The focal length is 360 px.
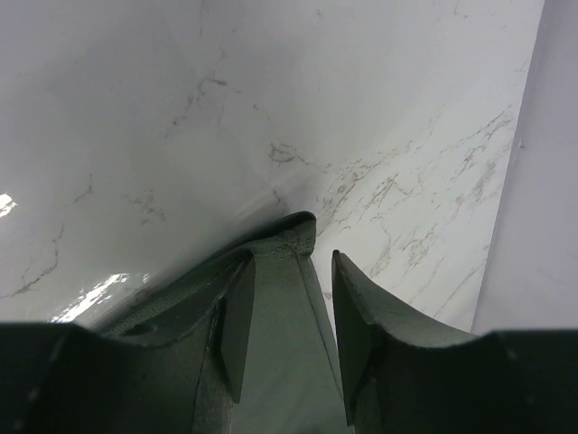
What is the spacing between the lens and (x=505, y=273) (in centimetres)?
38.8

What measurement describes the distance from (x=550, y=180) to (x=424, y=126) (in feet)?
0.49

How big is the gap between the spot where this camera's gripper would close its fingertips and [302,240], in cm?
2.0

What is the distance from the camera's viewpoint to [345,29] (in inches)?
4.59

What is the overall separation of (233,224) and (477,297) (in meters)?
0.44

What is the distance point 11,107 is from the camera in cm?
7.7

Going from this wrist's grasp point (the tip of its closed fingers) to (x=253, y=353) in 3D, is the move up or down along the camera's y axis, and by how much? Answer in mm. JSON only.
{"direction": "down", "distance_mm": 56}

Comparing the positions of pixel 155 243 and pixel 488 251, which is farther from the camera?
pixel 488 251

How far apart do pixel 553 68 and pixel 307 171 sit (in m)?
0.17

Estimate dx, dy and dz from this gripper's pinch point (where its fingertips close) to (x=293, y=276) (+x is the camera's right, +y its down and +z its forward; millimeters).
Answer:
(2, 11, 32)

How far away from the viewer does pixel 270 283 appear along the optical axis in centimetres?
17.3

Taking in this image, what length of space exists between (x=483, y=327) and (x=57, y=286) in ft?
1.89

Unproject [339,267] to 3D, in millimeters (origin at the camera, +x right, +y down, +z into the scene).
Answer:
(16, 17, 128)

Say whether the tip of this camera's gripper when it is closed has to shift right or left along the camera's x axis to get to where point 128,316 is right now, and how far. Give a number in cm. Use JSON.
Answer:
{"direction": "left", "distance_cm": 5.9}

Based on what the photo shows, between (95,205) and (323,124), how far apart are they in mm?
83

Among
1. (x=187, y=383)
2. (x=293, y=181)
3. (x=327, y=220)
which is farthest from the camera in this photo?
(x=327, y=220)

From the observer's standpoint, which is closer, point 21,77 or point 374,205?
point 21,77

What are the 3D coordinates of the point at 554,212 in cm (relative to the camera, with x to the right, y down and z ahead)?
(20.4, -0.5, 27.4)

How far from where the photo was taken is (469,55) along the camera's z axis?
164 mm

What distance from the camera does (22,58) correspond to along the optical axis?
7.4 cm

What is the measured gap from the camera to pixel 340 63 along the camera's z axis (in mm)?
123

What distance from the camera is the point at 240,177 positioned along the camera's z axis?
12.5 centimetres

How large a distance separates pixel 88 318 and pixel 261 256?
0.07 m

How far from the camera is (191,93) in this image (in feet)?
0.32

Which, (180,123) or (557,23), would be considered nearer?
(180,123)

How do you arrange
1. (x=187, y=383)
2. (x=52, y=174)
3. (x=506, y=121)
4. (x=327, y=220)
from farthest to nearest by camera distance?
(x=506, y=121), (x=327, y=220), (x=52, y=174), (x=187, y=383)

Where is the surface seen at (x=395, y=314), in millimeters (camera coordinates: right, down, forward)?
(24, 23, 86)
